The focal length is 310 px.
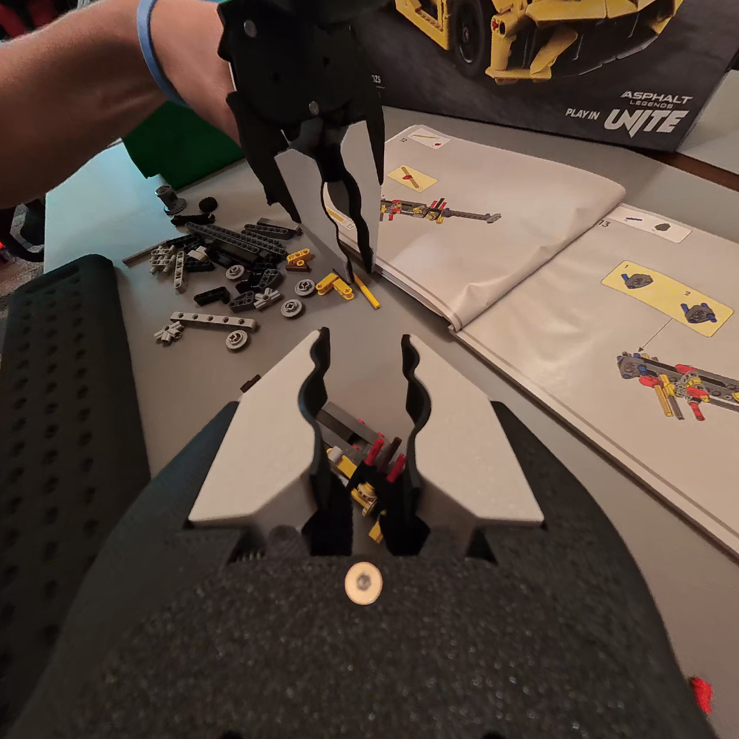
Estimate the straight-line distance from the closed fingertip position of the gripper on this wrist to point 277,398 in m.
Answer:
0.068

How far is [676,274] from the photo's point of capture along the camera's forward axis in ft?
0.715

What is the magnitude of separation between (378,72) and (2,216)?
120.7 cm

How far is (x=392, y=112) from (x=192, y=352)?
40.4 cm

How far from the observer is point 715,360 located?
0.186m

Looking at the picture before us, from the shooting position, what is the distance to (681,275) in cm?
21.7

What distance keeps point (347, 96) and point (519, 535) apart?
240 mm

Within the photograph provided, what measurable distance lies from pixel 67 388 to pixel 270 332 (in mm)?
160

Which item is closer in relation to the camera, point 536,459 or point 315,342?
point 536,459

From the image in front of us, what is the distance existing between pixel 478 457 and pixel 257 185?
0.428 meters

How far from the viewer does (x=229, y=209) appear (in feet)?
1.204

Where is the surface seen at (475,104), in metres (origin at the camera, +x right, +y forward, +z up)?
(0.120, 0.352, 0.302)

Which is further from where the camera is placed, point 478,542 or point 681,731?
point 478,542

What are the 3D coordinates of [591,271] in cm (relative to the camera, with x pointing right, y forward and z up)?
(16.6, 23.2, 7.3)

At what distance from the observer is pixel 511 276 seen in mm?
231

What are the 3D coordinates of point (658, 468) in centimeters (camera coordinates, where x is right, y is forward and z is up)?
(15.3, 16.5, -5.3)

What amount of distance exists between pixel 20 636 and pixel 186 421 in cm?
13.0

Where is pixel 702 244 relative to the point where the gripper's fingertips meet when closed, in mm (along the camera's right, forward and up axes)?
(244, 74, 76)

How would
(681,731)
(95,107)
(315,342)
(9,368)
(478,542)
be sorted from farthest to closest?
(9,368) > (95,107) > (315,342) > (478,542) > (681,731)

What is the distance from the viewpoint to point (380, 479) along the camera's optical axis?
0.570 ft

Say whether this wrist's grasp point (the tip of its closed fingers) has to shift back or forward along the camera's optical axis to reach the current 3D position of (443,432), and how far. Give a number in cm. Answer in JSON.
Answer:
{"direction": "back", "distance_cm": 7.0}

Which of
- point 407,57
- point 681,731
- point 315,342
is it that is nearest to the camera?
point 681,731

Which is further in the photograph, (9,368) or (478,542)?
(9,368)

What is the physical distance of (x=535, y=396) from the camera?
0.636ft

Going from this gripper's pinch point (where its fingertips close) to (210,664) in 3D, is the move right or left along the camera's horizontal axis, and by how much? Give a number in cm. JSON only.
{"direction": "left", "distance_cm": 2.1}

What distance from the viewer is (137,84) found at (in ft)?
0.722

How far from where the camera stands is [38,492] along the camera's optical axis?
0.201 meters
